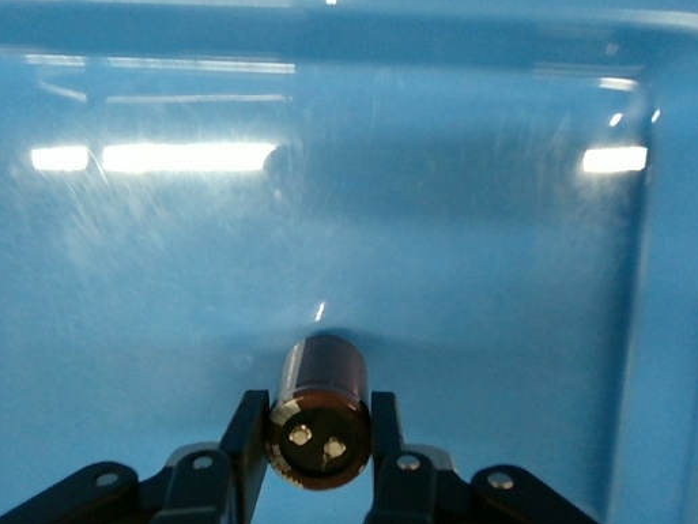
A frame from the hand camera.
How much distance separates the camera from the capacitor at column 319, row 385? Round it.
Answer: 15 centimetres
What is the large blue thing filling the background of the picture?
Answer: It is a shiny blue plastic tray or bin.
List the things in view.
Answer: Capacitor, blue tray, black gripper fingers
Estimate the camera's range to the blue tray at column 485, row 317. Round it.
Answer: 19 centimetres
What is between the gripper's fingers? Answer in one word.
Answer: Capacitor
